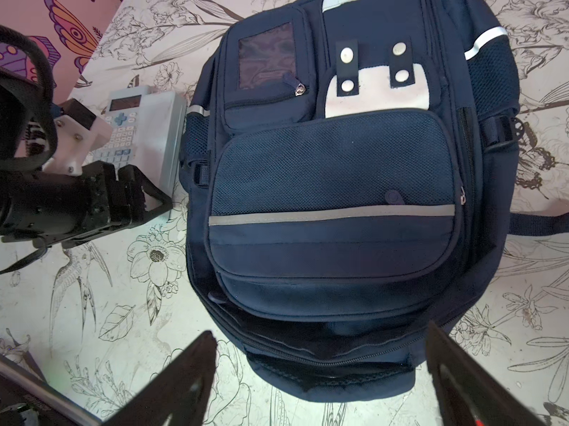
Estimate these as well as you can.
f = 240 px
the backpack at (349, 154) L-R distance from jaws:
Right by 27 millimeters
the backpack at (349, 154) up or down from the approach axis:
Up
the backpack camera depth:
241 millimeters
